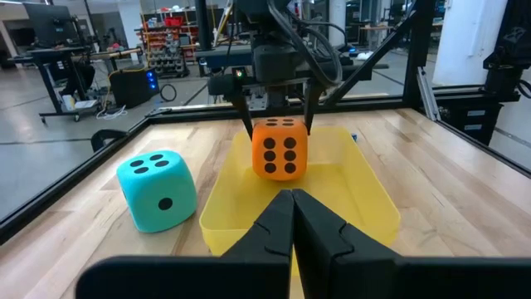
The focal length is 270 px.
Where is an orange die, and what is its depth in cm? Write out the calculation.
Pixel: (279, 133)
Opposite edges: (252, 149), (307, 149)
Size in pixels = 307 - 252 = 55 px
Actual size ≈ 8.0 cm
Distance = focal length · actual size / size in pixels = 270 · 8.0 / 55 = 39.3 cm
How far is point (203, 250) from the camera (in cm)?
31.0
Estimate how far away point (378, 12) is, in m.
4.461
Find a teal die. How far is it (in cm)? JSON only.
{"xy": [155, 179], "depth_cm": 32.0}
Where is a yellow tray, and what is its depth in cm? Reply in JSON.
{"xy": [340, 181], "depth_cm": 42.0}
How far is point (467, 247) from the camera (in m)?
0.283
